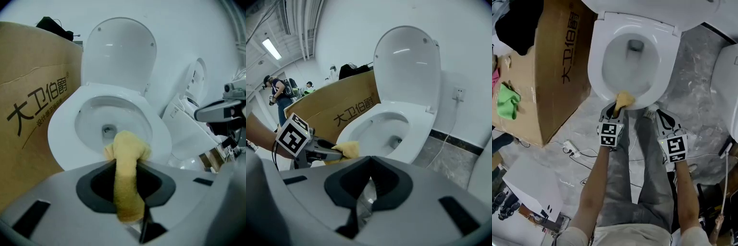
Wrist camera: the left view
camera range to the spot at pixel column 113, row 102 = 15.3 inches
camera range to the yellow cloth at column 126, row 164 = 3.3 inches
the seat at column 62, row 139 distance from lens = 4.6 inches
